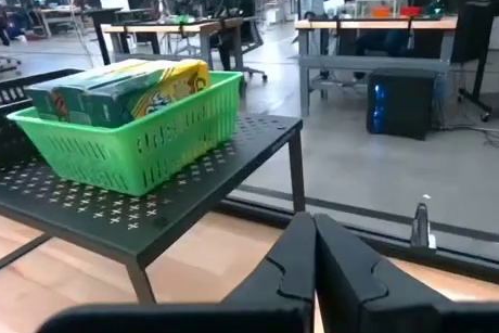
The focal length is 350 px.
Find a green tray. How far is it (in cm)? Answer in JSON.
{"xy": [124, 158], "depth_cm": 22.8}
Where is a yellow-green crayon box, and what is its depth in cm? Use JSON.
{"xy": [122, 101], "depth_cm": 22.5}
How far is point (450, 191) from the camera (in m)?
2.071
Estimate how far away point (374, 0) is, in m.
2.913
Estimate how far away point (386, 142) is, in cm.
270.6
